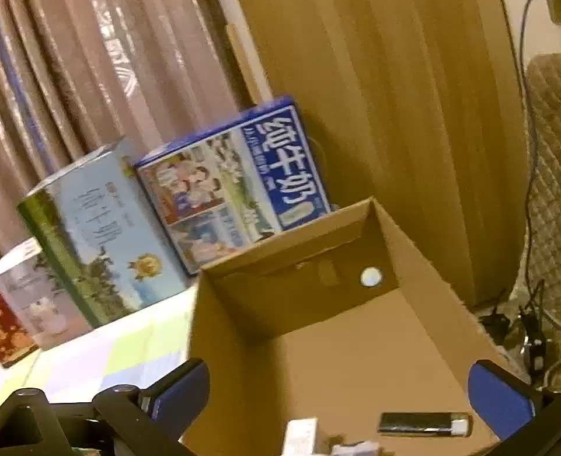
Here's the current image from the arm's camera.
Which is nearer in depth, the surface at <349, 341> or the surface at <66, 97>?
surface at <349, 341>

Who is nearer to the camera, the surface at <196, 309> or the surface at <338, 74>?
surface at <196, 309>

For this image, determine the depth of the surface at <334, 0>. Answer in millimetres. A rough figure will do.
692

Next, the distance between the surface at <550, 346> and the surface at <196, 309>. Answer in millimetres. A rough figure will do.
665

